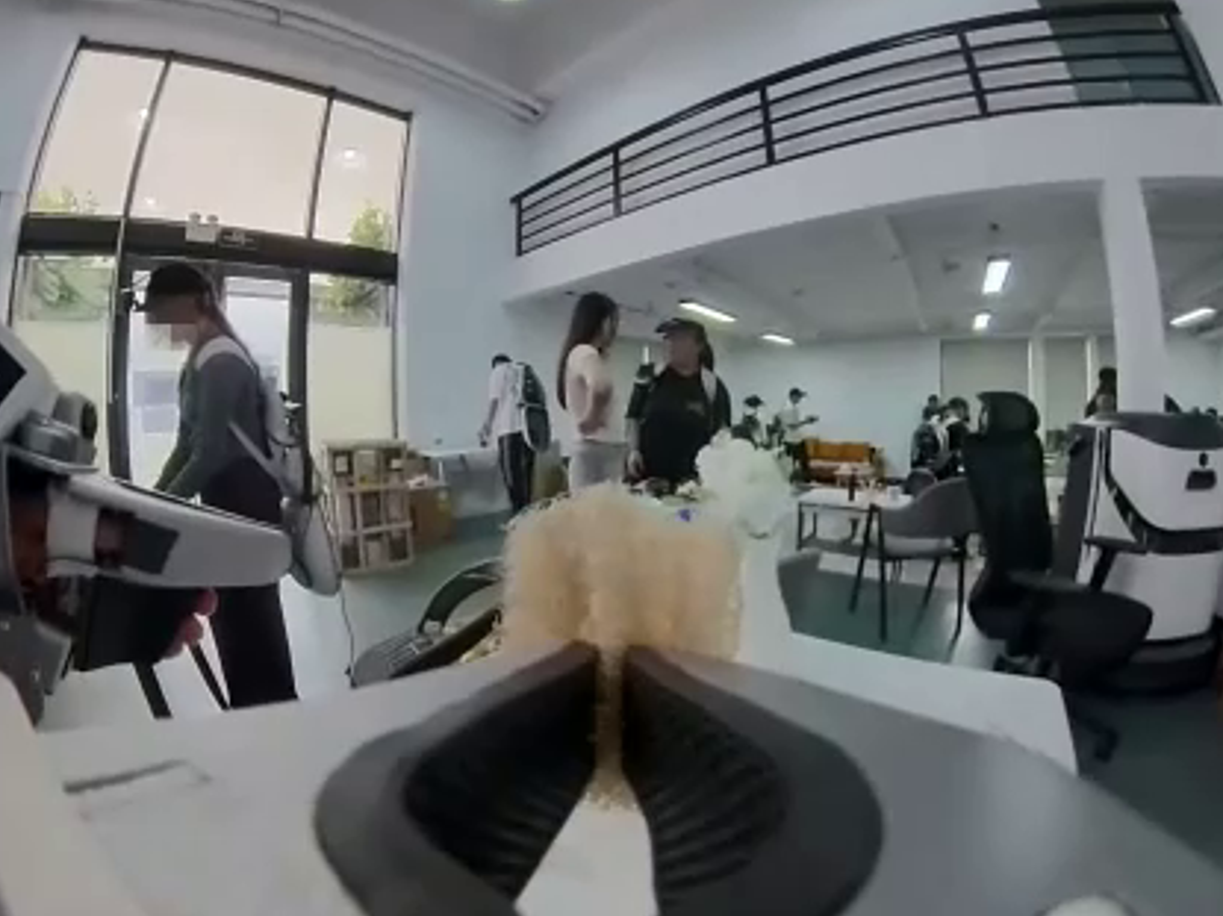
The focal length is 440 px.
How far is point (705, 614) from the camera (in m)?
0.118
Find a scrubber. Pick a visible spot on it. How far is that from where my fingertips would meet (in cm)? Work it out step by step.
Where the fingertips would meet: at (584, 630), depth: about 10.7 cm
Scrubber: at (617, 566), depth: about 11.9 cm
Forward = object depth - fingertip depth = 11.9 - 10.7 = 1.2 cm
Right of the fingertips: about 0.9 cm
Down from the fingertips: about -1.3 cm
Total distance = sqrt(forward^2 + right^2 + down^2) = sqrt(1.2^2 + 0.9^2 + (-1.3)^2) = 2.0 cm
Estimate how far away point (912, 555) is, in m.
1.892
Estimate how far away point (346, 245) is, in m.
3.755
